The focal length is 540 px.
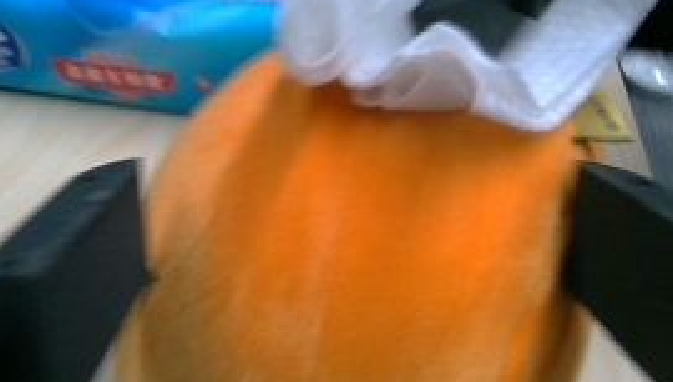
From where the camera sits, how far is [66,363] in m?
0.067

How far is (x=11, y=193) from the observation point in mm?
225

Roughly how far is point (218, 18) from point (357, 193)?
0.521 feet

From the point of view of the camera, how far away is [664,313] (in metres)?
0.074

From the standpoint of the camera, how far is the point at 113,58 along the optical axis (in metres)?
0.241

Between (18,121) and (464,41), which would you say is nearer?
(464,41)

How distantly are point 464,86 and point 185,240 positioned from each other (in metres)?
0.056

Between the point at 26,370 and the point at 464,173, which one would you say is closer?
the point at 26,370

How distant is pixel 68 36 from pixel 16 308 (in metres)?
0.213

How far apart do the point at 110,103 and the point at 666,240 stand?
259 millimetres

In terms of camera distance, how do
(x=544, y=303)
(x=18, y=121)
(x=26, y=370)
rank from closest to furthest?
1. (x=26, y=370)
2. (x=544, y=303)
3. (x=18, y=121)

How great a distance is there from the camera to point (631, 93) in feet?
4.899

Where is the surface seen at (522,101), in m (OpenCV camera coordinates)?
(0.034, -0.017, 0.101)

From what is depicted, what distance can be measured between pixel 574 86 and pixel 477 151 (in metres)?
0.022

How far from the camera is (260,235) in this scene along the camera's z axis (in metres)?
0.103

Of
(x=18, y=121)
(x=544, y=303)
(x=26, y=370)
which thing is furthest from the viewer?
(x=18, y=121)

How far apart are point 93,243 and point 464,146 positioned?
2.70 inches

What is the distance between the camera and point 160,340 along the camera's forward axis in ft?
0.297

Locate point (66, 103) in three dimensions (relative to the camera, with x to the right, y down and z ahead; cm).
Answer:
(-13.9, -4.5, 26.8)

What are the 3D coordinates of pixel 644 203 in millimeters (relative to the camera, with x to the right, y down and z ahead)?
(43, 2, 78)

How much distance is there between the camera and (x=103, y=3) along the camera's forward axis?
0.755ft

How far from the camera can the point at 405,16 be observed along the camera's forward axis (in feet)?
0.309
